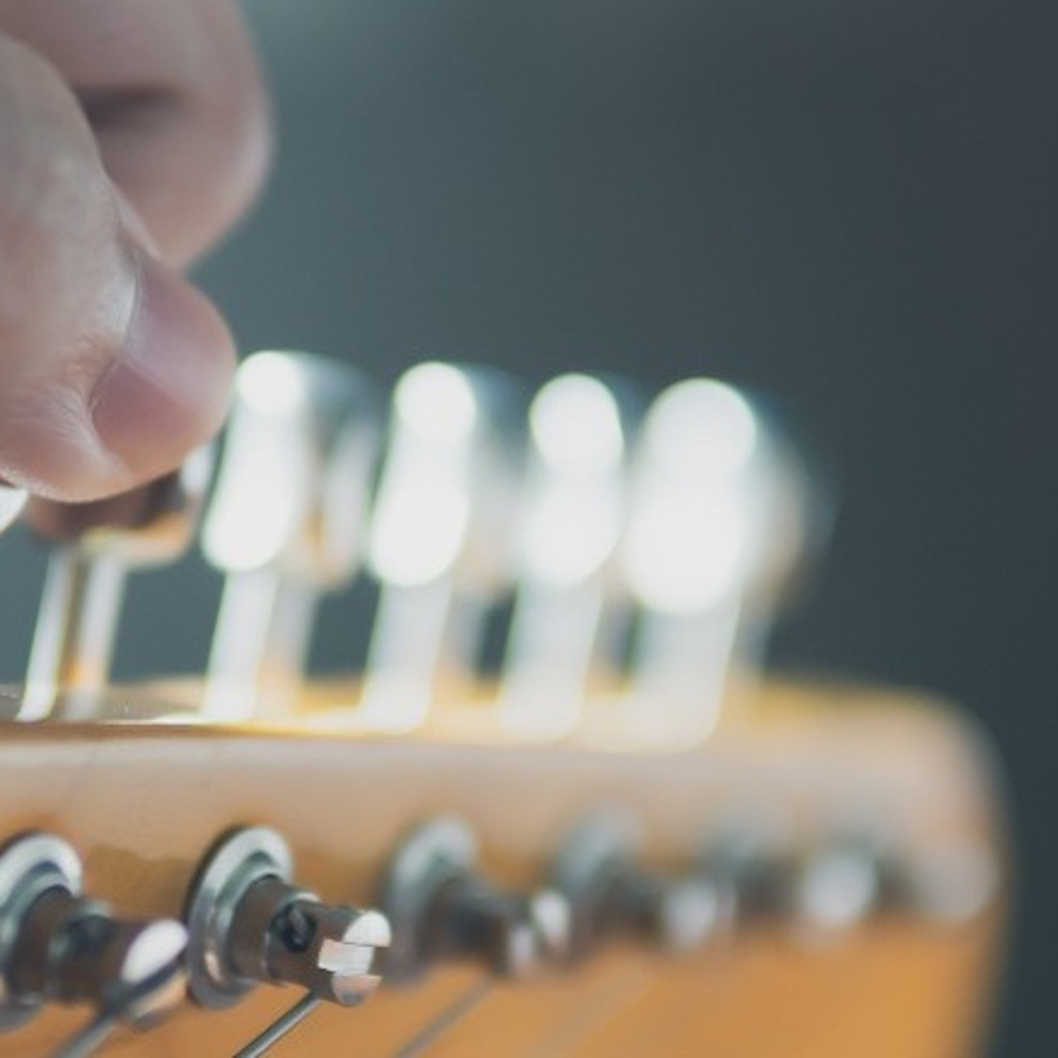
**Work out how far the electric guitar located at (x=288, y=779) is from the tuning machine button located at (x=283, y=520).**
0.053 meters

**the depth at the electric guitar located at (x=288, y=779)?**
0.227 meters

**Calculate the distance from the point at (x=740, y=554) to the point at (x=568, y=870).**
0.085 meters

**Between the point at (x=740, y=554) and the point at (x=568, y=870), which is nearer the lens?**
the point at (x=568, y=870)

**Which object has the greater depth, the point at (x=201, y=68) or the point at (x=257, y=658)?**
the point at (x=257, y=658)

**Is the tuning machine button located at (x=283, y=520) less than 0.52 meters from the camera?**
yep

